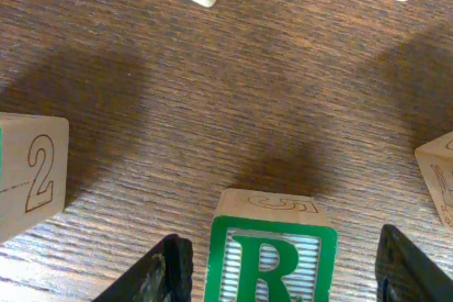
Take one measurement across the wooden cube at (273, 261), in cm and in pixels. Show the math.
Real span: about 2.9 cm
Opposite edges: (209, 255), (333, 268)
Apparent span = sqrt((333 - 209)^2 + (268 - 255)^2) = 125 px
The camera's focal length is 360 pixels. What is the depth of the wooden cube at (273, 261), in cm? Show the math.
Distance = focal length * real span / apparent span = 360 * 2.9 / 125 = 8.4 cm
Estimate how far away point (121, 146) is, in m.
0.111
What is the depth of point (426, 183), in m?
0.116
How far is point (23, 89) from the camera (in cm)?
10.9
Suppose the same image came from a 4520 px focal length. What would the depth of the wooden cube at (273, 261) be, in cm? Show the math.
Distance = focal length * real span / apparent span = 4520 * 2.9 / 125 = 104.9 cm
